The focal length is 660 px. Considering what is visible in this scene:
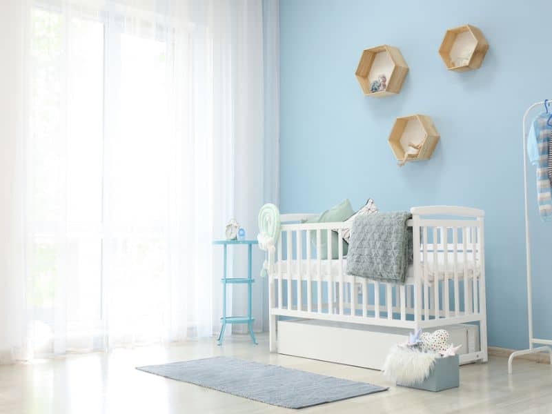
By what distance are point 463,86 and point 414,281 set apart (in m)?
1.25

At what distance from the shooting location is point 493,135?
3457 mm

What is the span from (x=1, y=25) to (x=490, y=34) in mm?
2551

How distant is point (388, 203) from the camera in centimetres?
396

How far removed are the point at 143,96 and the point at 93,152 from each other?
478mm

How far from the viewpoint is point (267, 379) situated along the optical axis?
2.83 metres

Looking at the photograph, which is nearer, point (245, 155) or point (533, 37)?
point (533, 37)

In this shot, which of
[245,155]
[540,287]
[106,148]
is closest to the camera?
[540,287]

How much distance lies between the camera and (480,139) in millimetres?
3511

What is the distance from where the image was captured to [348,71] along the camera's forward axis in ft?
14.0

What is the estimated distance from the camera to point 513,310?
3.36 metres

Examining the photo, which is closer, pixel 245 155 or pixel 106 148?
pixel 106 148

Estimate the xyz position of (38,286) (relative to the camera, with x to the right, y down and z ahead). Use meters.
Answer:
(-1.27, 0.43, 3.57)

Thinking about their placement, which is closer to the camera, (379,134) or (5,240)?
(5,240)

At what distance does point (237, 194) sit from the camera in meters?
4.45

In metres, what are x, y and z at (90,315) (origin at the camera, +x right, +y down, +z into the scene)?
(-1.05, 0.61, 3.75)

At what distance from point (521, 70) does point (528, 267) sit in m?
1.02

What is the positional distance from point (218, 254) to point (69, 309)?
103 centimetres

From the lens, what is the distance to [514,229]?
3.36m

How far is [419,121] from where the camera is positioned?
3.69 meters

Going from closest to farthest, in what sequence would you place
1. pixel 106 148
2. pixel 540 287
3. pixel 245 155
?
pixel 540 287 → pixel 106 148 → pixel 245 155

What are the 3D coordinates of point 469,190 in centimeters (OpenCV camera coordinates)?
(104, -9, 354)

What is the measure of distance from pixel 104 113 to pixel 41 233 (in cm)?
78
